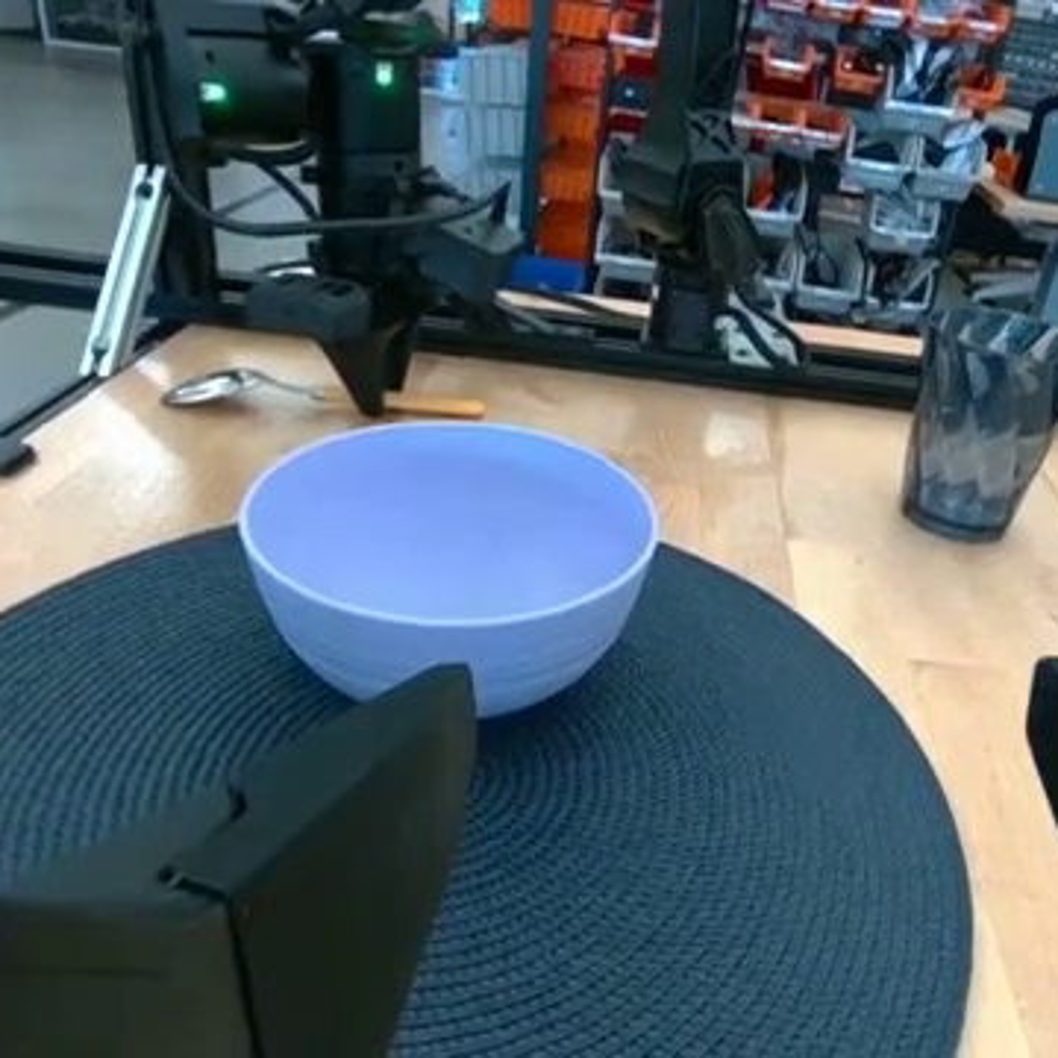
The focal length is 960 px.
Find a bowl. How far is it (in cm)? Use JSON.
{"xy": [448, 539], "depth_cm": 41.2}
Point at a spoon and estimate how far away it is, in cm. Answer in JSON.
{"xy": [224, 383], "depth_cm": 58.8}
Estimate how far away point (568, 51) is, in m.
2.44
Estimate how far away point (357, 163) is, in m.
0.50
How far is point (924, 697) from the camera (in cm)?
41.2
